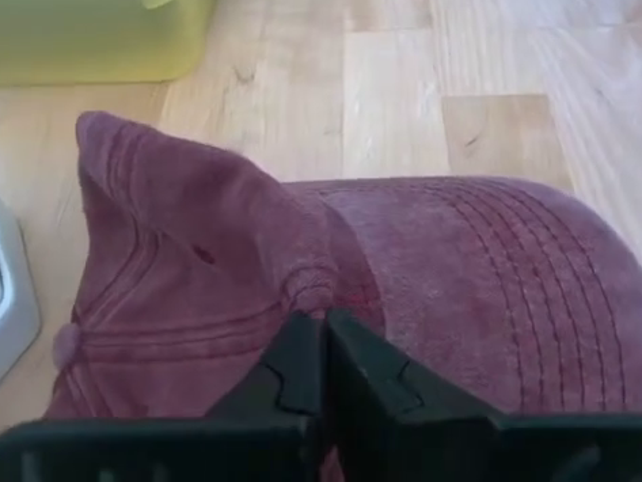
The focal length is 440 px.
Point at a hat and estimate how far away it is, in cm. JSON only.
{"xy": [482, 270], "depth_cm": 13.4}
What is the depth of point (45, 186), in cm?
21.6
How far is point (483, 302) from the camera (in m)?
0.129
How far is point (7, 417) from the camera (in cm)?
16.3
